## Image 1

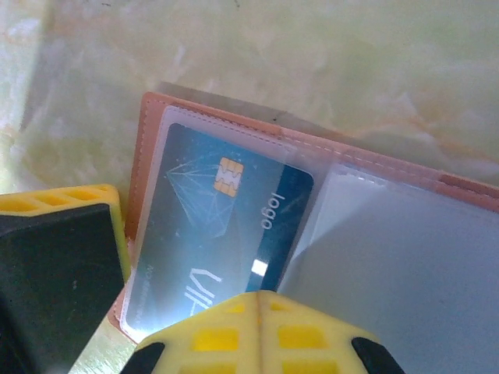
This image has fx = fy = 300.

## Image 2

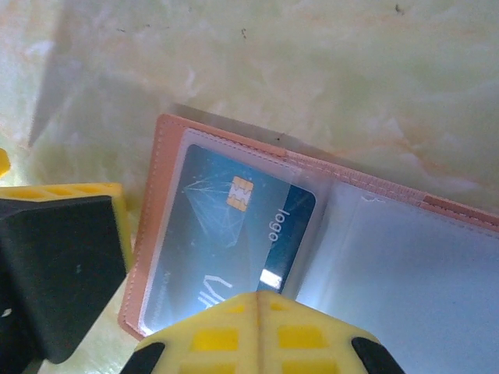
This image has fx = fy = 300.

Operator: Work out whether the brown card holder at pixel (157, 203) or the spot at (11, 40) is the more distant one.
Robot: The spot at (11, 40)
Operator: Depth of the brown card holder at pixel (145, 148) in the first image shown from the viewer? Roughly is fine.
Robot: Around 13 cm
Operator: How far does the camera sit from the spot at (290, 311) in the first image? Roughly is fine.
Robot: Around 8 cm
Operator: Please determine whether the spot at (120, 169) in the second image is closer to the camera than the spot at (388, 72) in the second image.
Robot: No
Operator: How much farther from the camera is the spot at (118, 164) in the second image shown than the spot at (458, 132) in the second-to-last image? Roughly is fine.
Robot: 7 cm
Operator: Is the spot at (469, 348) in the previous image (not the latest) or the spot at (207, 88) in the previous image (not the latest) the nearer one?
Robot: The spot at (469, 348) in the previous image (not the latest)
